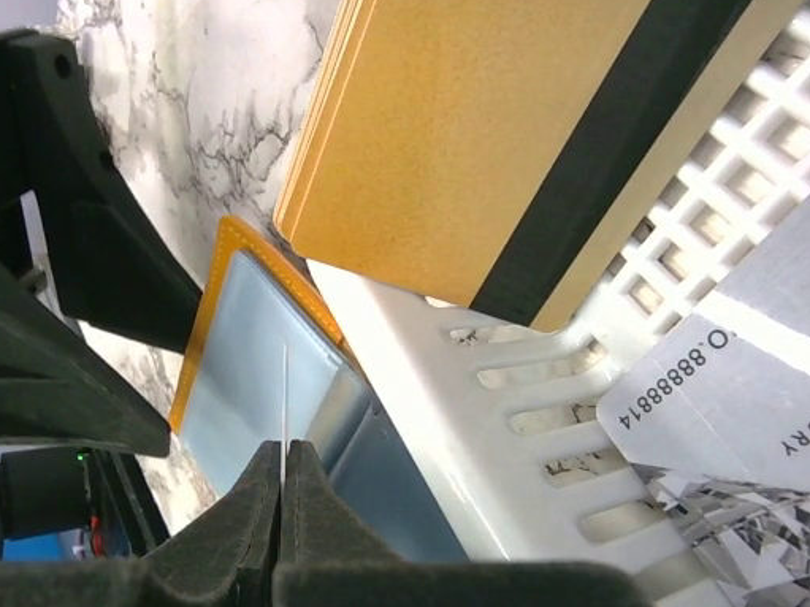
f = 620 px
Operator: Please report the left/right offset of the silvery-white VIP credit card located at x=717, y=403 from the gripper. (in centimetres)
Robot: Looks like 6.2 cm to the right.
